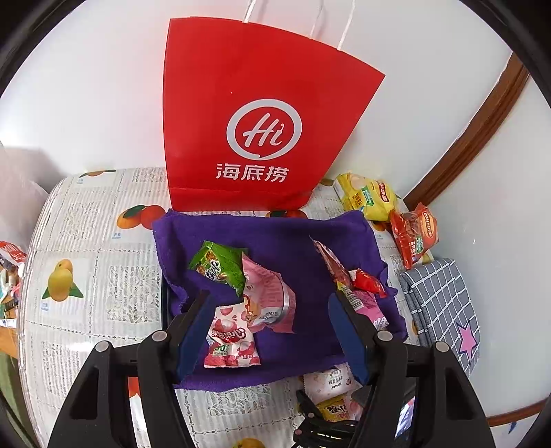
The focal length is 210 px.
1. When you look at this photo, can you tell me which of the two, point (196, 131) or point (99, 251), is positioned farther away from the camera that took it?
point (99, 251)
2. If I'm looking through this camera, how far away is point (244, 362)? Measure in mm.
208 millimeters
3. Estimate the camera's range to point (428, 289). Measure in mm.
338 millimeters
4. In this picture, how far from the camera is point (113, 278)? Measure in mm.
220 millimeters
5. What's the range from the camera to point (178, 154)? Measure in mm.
217 millimeters
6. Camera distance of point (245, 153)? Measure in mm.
236 millimeters
